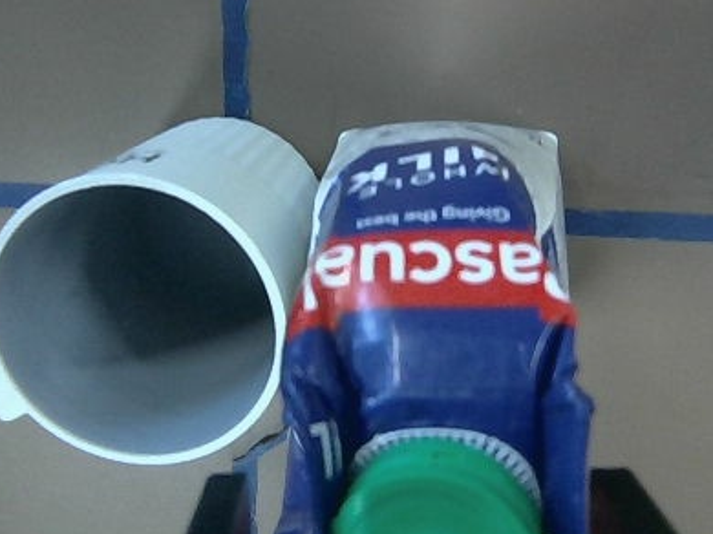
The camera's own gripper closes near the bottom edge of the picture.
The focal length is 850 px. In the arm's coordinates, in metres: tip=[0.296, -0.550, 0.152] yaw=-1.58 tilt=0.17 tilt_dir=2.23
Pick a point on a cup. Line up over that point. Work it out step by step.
Cup: at (141, 282)
Where the gripper would land: (442, 275)
Gap right in the image ≈ -0.106 m
Gap up in the image ≈ 0.002 m
Image right, in the arm's axes = (cos(yaw), sin(yaw)) = (cos(-1.58), sin(-1.58)) = (-0.009, -1.000)
Image up, in the arm's axes = (-sin(yaw), cos(yaw)) = (1.000, -0.009)
Move = gap right × image right + gap up × image up = -0.106 × (-0.009, -1.000) + 0.002 × (1.000, -0.009) = (0.003, 0.106) m
Target = tip + move = (0.296, -0.550) + (0.003, 0.106) = (0.299, -0.444) m
Distance to move = √(0.003² + 0.106²) = 0.106 m
Lined up to begin with (within 0.02 m)? 0.106 ≥ 0.02, so no
